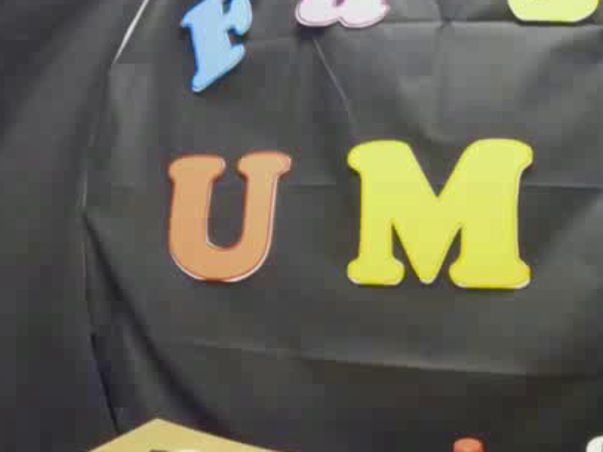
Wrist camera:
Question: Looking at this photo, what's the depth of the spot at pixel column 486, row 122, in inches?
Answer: I'd say 32.0 in.

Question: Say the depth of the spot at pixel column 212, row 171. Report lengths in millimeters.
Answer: I'd say 1080 mm.

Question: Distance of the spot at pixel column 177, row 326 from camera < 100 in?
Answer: yes

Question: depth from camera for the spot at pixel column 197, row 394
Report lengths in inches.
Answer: Depth: 42.0 in.

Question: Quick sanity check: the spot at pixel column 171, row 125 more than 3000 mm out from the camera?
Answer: no

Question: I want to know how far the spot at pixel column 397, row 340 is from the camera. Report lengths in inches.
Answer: I'd say 33.6 in.

